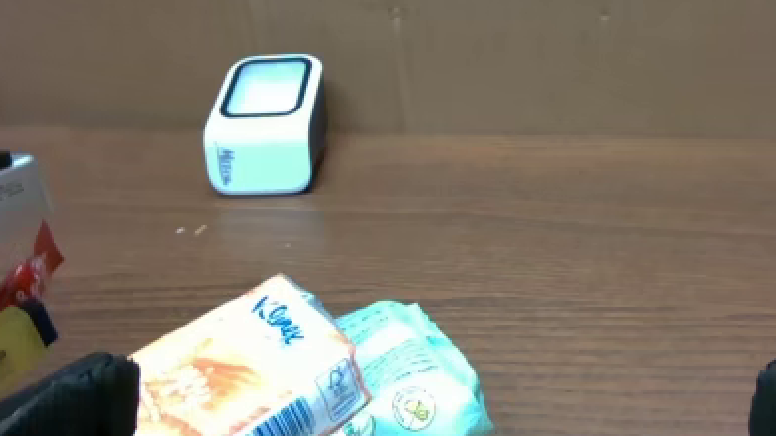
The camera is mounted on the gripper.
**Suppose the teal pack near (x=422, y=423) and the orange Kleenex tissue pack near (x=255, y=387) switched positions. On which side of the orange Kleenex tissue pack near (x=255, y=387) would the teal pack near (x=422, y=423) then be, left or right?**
left

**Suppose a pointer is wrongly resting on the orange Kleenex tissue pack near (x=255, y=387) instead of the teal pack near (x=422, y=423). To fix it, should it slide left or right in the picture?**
right

